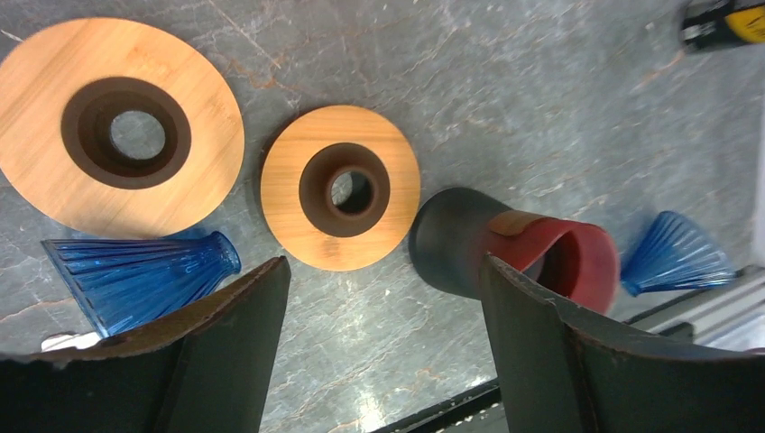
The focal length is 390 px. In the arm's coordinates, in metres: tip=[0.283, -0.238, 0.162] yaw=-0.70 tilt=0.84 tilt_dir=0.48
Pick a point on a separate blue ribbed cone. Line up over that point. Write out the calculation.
Separate blue ribbed cone: at (678, 261)
Going straight down, the gripper lands at: (308, 222)
Gap right in the picture ≈ 0.421 m
Gap up in the picture ≈ -0.065 m
Picture right, in the arm's axes = (cos(yaw), sin(yaw)) = (cos(-0.70), sin(-0.70)) = (0.765, -0.644)
Picture up, in the arm's axes = (-sin(yaw), cos(yaw)) = (0.644, 0.765)
Move = gap right · picture right + gap up · picture up = 0.421 · (0.765, -0.644) + (-0.065) · (0.644, 0.765) = (0.280, -0.321) m
New position = tip + move = (0.283, -0.238) + (0.280, -0.321) = (0.563, -0.559) m
Distance to move = √(0.280² + (-0.321)²) = 0.426 m
Lined up already (within 0.02 m)? 0.426 ≥ 0.02, so no
